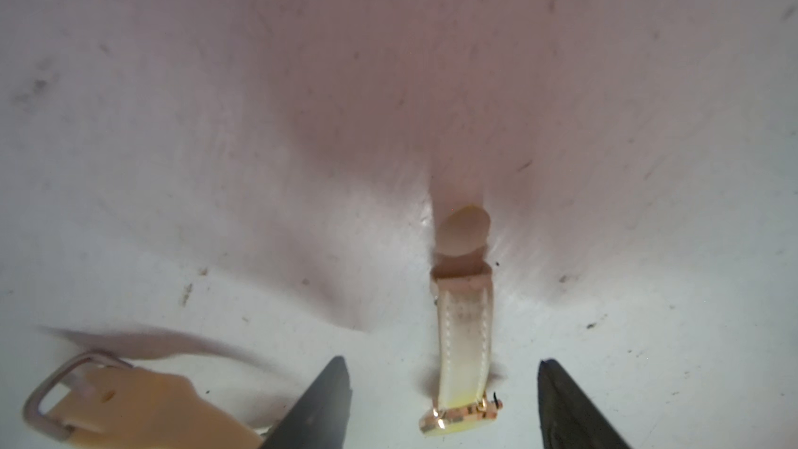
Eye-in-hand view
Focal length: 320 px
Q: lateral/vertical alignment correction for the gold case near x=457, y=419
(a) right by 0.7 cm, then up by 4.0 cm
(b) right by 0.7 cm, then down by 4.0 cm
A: b
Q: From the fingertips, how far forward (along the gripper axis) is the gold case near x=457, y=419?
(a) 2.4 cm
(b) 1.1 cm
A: b
